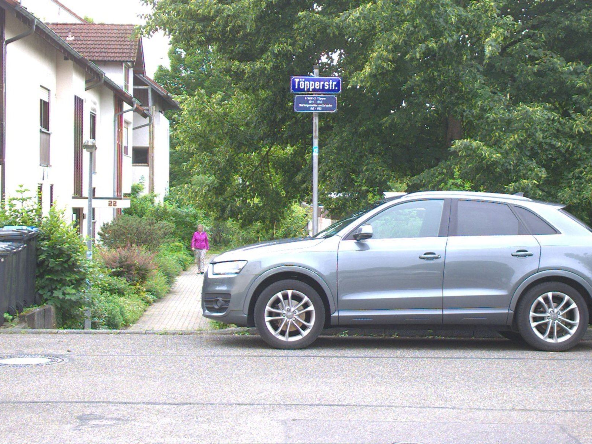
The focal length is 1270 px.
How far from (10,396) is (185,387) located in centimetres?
137

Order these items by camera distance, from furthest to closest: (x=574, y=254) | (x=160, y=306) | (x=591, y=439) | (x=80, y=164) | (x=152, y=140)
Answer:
(x=152, y=140) → (x=80, y=164) → (x=160, y=306) → (x=574, y=254) → (x=591, y=439)

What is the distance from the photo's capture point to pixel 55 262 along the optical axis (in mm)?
17179

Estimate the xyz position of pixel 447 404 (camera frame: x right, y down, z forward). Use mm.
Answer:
(1111, 1326, 9288)

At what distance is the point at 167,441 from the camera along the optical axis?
25.6 feet

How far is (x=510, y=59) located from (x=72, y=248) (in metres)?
6.42

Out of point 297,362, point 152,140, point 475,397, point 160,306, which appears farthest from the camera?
point 152,140

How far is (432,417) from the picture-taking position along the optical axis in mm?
8707

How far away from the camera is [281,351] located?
1235cm

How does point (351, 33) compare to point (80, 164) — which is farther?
point (80, 164)

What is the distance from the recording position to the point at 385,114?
1820cm

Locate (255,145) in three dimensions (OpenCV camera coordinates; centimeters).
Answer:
(-65, -122, 2046)

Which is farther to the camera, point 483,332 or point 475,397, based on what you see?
point 483,332

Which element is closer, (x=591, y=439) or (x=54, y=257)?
(x=591, y=439)

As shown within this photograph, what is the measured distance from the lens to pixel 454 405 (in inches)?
365

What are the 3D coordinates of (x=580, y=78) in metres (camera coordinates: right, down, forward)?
(3.73, -1.87, 16.61)

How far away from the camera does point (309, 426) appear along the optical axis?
27.4 feet

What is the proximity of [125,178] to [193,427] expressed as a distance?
1671 inches

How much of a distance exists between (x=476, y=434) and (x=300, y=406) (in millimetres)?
1409

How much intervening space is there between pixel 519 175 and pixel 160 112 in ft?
149

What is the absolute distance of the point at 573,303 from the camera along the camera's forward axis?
12444 millimetres

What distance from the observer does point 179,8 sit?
58.6ft

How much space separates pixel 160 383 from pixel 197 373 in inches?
19.1
